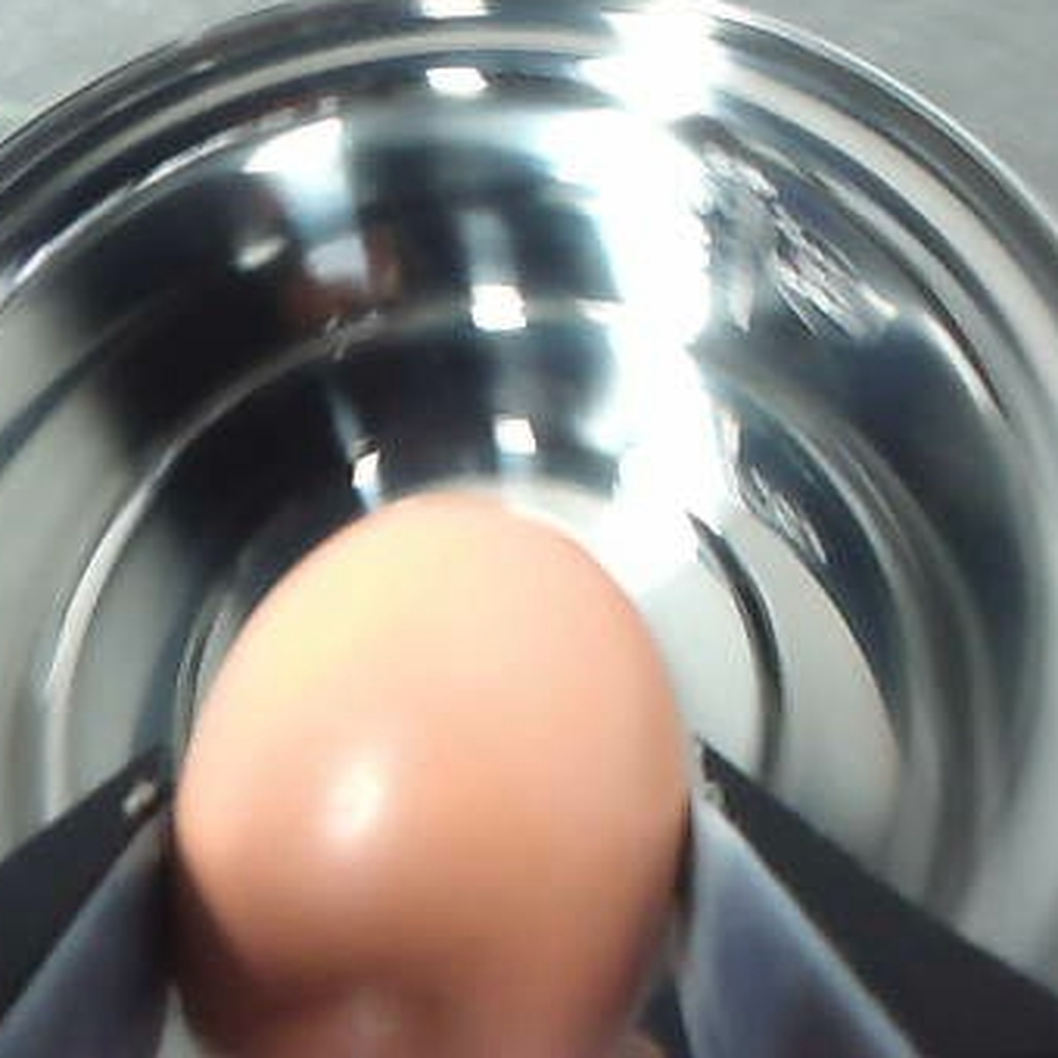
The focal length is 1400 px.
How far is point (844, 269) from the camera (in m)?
0.259
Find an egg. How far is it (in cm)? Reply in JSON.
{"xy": [434, 795], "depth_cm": 9.9}
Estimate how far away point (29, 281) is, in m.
0.280
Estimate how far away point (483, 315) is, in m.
0.318
